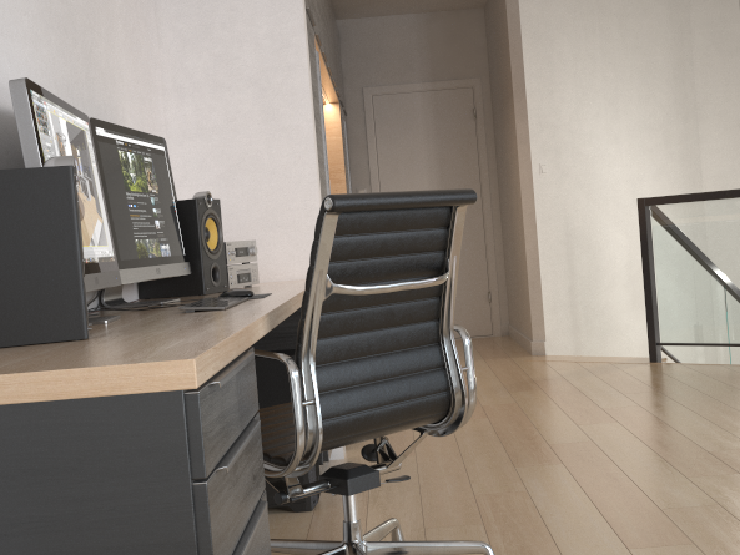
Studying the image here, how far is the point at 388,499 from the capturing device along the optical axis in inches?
149

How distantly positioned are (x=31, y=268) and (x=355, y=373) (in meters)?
0.77

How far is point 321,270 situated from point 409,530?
4.28ft

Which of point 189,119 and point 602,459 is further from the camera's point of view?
point 189,119

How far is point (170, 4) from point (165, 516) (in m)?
3.34

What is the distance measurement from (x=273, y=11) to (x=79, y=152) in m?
1.96

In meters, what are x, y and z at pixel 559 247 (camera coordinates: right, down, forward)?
(1.32, -0.21, 7.66)

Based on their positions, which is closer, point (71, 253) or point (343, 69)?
point (71, 253)

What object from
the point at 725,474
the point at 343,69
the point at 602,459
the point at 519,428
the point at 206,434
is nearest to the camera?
the point at 206,434

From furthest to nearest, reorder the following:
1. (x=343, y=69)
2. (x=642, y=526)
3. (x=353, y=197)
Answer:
(x=343, y=69) > (x=642, y=526) > (x=353, y=197)

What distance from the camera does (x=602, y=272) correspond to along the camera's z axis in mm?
8005

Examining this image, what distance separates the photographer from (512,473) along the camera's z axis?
159 inches

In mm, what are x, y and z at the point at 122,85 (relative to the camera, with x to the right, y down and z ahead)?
(-853, -664, 3827)

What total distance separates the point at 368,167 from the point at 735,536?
636 centimetres

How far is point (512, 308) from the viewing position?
8.78 m

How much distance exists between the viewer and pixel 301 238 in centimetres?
454

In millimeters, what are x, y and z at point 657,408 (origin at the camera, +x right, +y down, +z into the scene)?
(1328, 606, 5112)

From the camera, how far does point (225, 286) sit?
12.8ft

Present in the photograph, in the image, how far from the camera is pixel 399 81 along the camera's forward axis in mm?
9058

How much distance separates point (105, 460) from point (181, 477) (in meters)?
0.11

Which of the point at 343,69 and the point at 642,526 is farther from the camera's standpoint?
the point at 343,69

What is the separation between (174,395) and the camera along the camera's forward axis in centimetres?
153

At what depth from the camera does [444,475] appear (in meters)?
4.08
